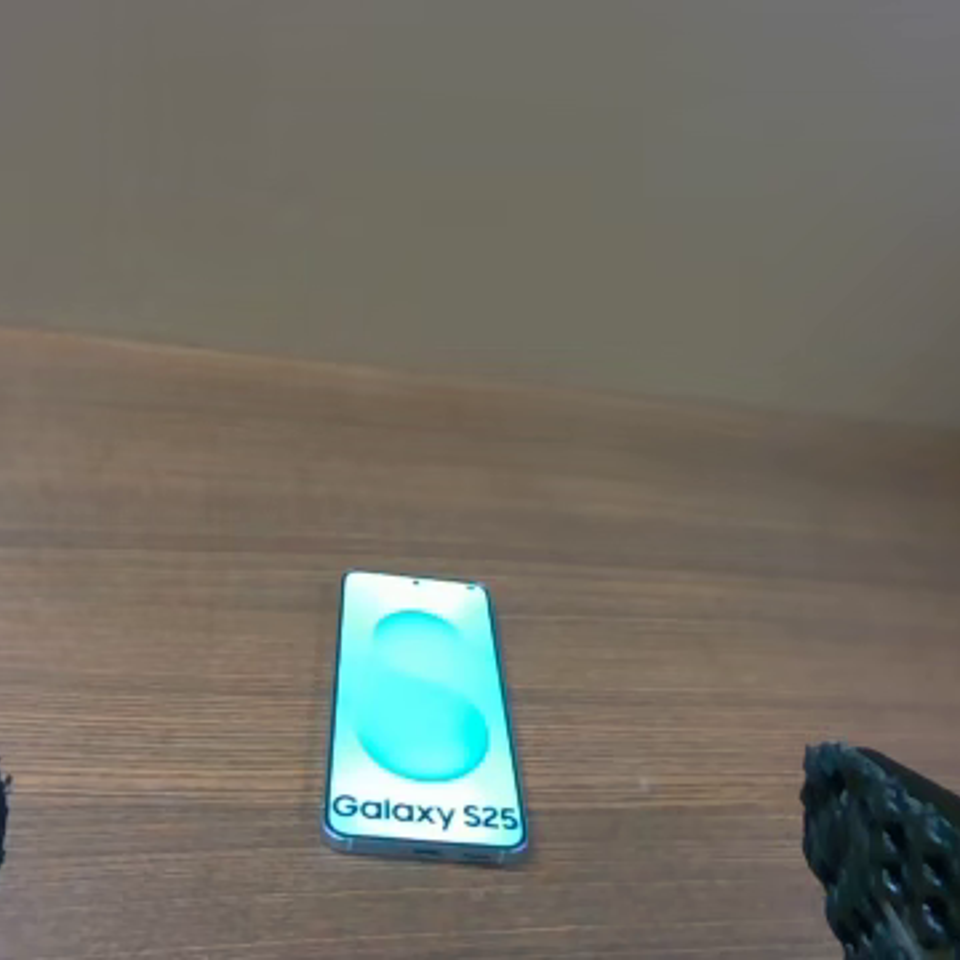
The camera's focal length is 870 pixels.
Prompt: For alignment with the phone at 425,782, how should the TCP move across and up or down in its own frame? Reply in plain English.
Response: To line the gripper up with the phone at 425,782 in its own frame, it should move 0.001 m to the right and 0.160 m down.

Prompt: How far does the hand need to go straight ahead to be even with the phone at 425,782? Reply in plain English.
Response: Counting only the direction the gripper points, the phone at 425,782 is ahead of the jaw tips by 0.159 m.

